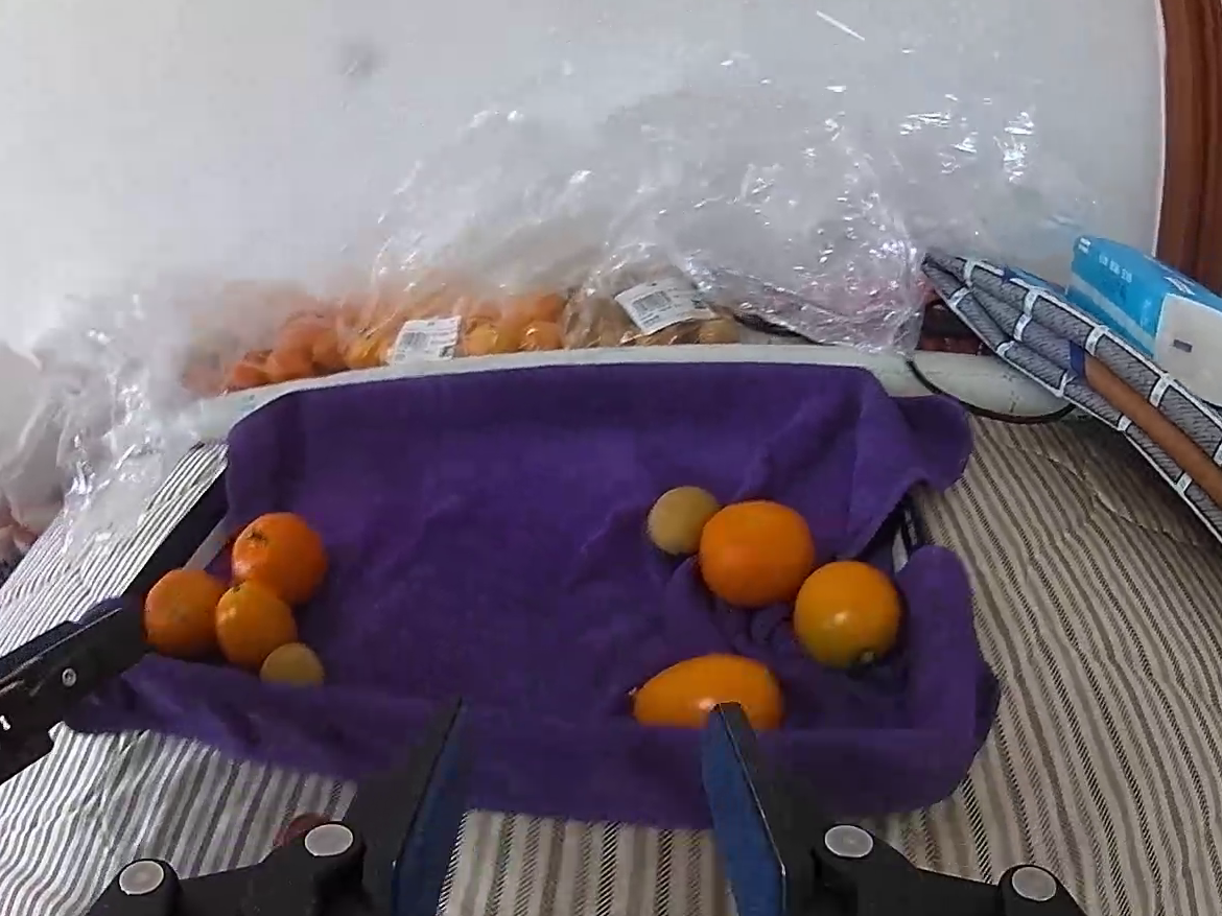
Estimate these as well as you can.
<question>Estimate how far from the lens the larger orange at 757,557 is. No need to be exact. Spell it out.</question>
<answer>twenty-one centimetres</answer>
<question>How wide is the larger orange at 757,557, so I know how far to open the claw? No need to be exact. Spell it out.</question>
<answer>four centimetres</answer>
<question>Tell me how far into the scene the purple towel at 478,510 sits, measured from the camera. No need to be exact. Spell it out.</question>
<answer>twenty-nine centimetres</answer>
